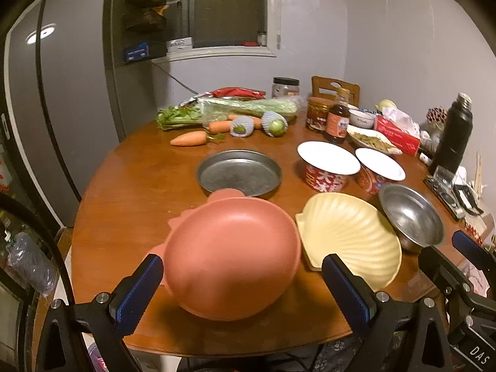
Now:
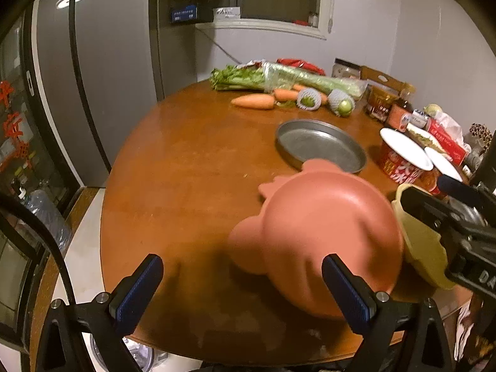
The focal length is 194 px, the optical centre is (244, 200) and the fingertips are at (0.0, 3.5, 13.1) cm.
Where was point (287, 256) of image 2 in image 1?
[185, 279]
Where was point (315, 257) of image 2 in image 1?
[210, 276]
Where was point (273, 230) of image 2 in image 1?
[172, 259]
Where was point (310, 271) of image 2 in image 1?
[208, 289]
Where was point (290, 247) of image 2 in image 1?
[187, 271]
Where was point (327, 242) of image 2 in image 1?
[223, 261]
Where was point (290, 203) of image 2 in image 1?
[189, 233]
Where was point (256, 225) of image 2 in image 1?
[159, 254]
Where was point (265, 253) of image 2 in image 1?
[167, 279]
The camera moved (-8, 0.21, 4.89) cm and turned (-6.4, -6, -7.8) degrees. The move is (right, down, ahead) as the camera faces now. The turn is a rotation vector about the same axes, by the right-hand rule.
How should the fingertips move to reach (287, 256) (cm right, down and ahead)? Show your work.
In image 1: (185, 279)
Lens distortion: too large to triangulate
Depth by eye: about 14.2 cm
Right of the camera: about 3.3 cm
Down from the camera: about 4.3 cm
From the fingertips = (right, down, depth) - fingertips = (3.3, 4.3, 14.2) - (0.0, 3.5, 13.1) = (3.3, 0.8, 1.1) cm
If I closed now, would that point be between the fingertips? maybe
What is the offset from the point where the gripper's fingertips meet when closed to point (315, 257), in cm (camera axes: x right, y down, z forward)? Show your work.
In image 1: (210, 276)
Lens distortion: too large to triangulate
Depth by eye: about 14.8 cm
Right of the camera: about 5.9 cm
Down from the camera: about 4.8 cm
From the fingertips = (right, down, depth) - fingertips = (5.9, 4.8, 14.8) - (0.0, 3.5, 13.1) = (5.9, 1.3, 1.7) cm
If I closed now, would that point be between the fingertips? no
